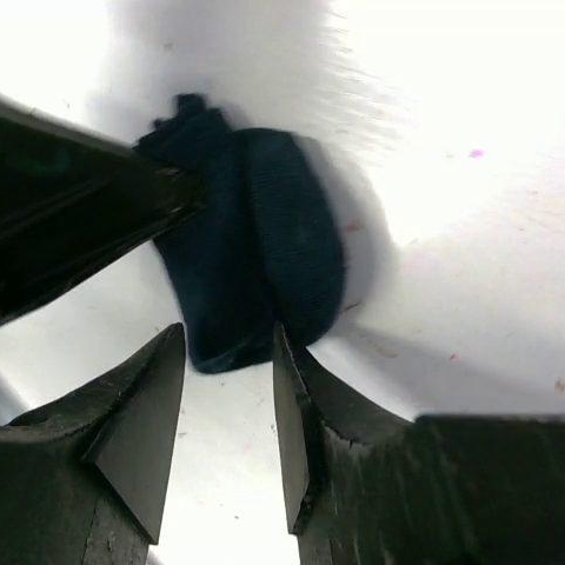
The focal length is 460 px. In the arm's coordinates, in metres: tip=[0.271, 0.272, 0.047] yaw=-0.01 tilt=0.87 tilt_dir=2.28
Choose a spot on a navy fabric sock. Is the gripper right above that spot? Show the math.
Navy fabric sock: pixel (208, 256)
Going straight down, the gripper lands at: (261, 322)
Gap right in the picture ≈ -0.021 m
Gap up in the picture ≈ 0.022 m
Picture right, in the arm's axes = (cos(yaw), sin(yaw)) = (cos(-0.01), sin(-0.01)) = (1.000, -0.010)
Picture up, in the arm's axes = (-sin(yaw), cos(yaw)) = (0.010, 1.000)
Move = gap right × picture right + gap up × picture up = -0.021 × (1.000, -0.010) + 0.022 × (0.010, 1.000) = (-0.021, 0.022) m
Goal = tip + move = (0.271, 0.272) + (-0.021, 0.022) = (0.250, 0.294) m
Distance to move = √((-0.021)² + 0.022²) = 0.030 m
Lined up (within 0.02 m)? 0.030 ≥ 0.02, so no
